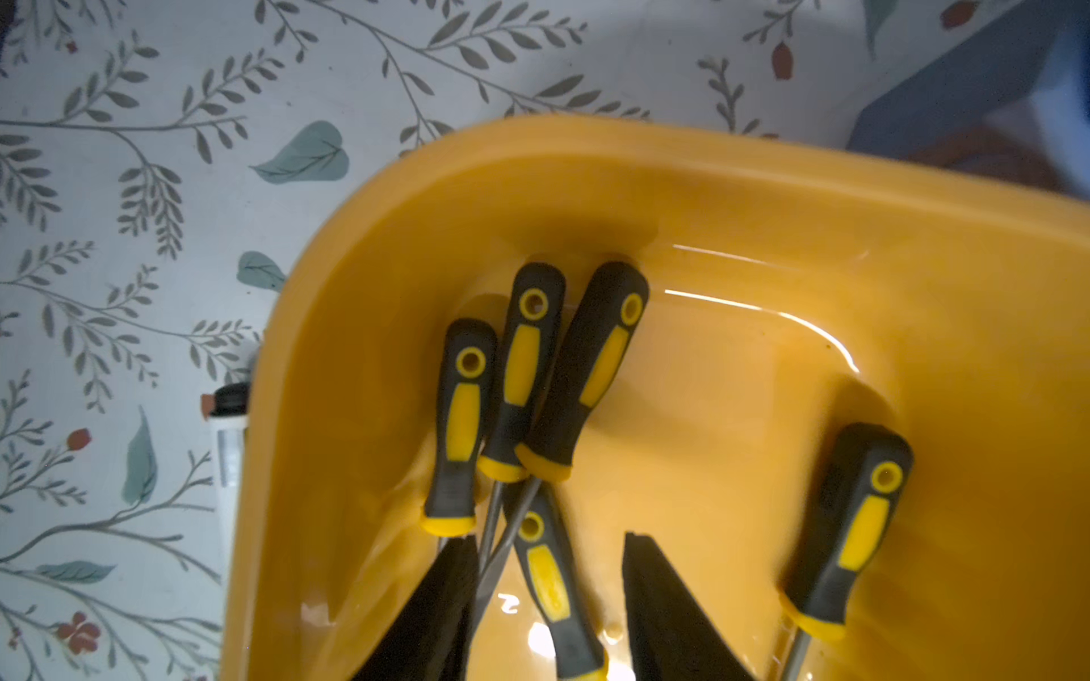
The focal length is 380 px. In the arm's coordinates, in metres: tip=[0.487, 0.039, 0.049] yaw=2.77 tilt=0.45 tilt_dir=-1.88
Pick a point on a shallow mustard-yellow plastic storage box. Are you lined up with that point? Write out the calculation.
Shallow mustard-yellow plastic storage box: pixel (864, 289)
Spot straight below the gripper: (546, 519)
Offset right in the image ≈ 0.086 m
Offset up in the image ≈ 0.063 m
Image right, in the arm's axes = (cos(yaw), sin(yaw)) = (cos(2.77), sin(2.77)) = (-0.932, 0.363)
Image up, in the arm's axes = (-sin(yaw), cos(yaw)) = (-0.363, -0.932)
Move = offset right × image right + offset up × image up = 0.086 × (-0.932, 0.363) + 0.063 × (-0.363, -0.932) = (-0.103, -0.027) m
Target = tip + move = (0.487, 0.039) + (-0.103, -0.027) = (0.384, 0.012) m
Distance to move = √((-0.103)² + (-0.027)²) = 0.106 m
Lined up (within 0.02 m)? 0.106 ≥ 0.02, so no
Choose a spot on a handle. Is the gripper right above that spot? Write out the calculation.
Handle: pixel (615, 299)
Spot straight below the gripper: (546, 519)
Offset right in the image ≈ 0.019 m
Offset up in the image ≈ 0.061 m
Image right, in the arm's axes = (cos(yaw), sin(yaw)) = (cos(2.77), sin(2.77)) = (-0.932, 0.363)
Image up, in the arm's axes = (-sin(yaw), cos(yaw)) = (-0.363, -0.932)
Move = offset right × image right + offset up × image up = 0.019 × (-0.932, 0.363) + 0.061 × (-0.363, -0.932) = (-0.040, -0.050) m
Target = tip + move = (0.487, 0.039) + (-0.040, -0.050) = (0.447, -0.011) m
Distance to move = √((-0.040)² + (-0.050)²) = 0.064 m
Lined up (within 0.02 m)? 0.064 ≥ 0.02, so no
